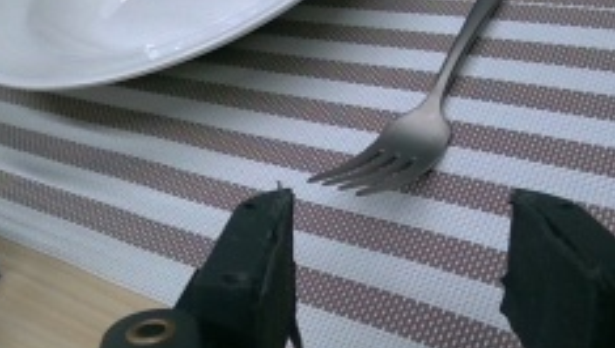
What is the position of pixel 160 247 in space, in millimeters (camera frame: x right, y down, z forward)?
(-49, 25, 195)

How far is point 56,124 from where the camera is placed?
0.854 feet

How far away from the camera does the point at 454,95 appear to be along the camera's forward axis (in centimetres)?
20.1

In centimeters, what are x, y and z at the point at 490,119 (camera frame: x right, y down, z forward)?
(6.2, -1.9, 18.9)

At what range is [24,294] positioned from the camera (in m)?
0.200

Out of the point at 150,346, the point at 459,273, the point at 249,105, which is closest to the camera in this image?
the point at 150,346

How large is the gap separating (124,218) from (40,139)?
0.076 m

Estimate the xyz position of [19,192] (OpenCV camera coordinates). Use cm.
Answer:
(-11.5, 0.8, 23.7)

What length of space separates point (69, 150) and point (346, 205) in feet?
0.423

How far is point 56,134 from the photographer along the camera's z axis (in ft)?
0.838

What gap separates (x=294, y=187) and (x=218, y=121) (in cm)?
5.3

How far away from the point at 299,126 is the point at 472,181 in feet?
0.229

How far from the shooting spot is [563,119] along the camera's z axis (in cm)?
17.9

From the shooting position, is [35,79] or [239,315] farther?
[35,79]

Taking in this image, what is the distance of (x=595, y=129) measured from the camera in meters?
0.173

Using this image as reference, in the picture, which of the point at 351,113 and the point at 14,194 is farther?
the point at 14,194

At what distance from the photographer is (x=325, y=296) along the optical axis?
0.163 metres

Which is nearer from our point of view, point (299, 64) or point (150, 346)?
point (150, 346)

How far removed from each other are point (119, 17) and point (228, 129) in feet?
0.379

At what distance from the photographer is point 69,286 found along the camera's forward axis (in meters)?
0.196

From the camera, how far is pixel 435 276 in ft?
0.514

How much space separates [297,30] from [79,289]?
13.9 centimetres

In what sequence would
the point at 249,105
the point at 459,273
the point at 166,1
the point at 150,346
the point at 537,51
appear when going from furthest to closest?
the point at 166,1 → the point at 249,105 → the point at 537,51 → the point at 459,273 → the point at 150,346
